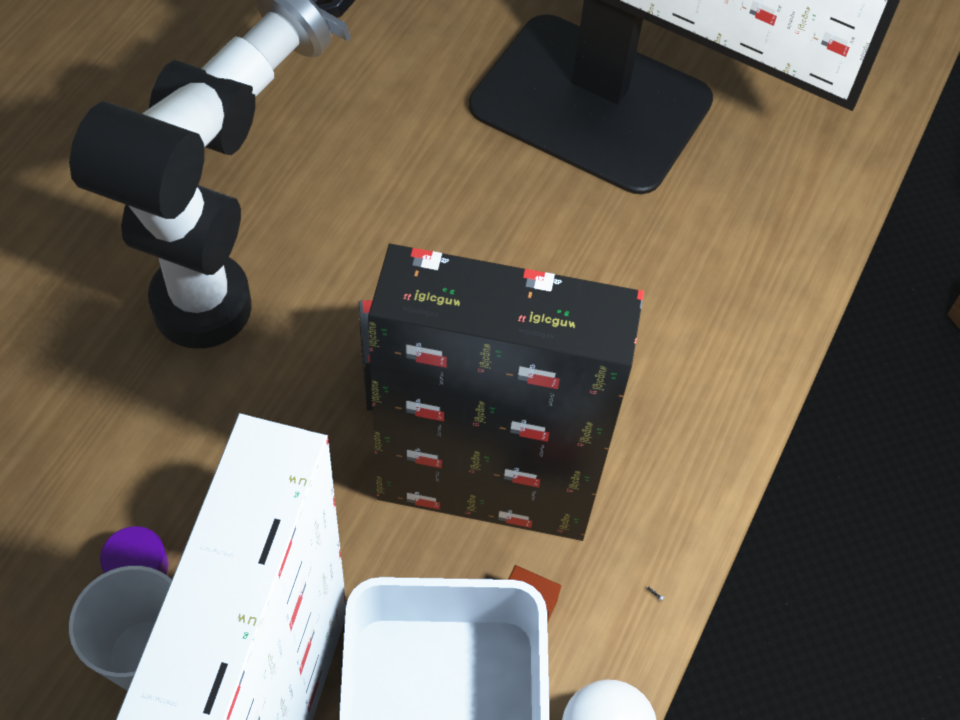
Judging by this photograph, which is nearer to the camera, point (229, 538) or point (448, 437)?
point (229, 538)

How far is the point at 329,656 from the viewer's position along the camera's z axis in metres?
1.071

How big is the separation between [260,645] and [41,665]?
369mm

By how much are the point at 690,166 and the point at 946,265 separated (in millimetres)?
1265

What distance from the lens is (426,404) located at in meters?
1.000

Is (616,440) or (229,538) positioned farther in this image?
(616,440)

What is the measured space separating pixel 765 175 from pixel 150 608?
73.7 cm

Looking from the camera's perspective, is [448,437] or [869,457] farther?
[869,457]

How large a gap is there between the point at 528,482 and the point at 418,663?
0.566 ft

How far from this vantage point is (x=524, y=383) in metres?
0.947

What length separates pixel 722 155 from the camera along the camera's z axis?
54.35 inches

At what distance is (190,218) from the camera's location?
108.9 centimetres

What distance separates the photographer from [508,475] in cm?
107.4

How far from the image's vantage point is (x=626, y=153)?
1.363 meters

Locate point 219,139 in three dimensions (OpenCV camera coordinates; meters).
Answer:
(-0.240, -0.203, 1.240)

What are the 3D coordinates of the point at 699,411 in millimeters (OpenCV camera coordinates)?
(200, 47, 1224)

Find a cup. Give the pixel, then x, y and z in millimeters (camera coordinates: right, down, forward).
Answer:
(117, 620), at (-290, 208, 1075)

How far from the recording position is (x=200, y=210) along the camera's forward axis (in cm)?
110.2
